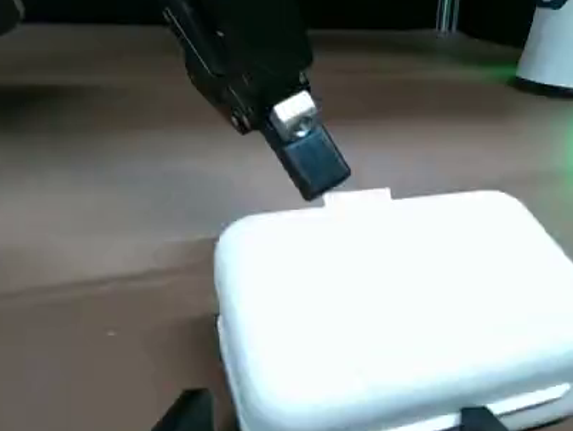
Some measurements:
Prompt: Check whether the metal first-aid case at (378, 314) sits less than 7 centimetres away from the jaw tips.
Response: Yep.

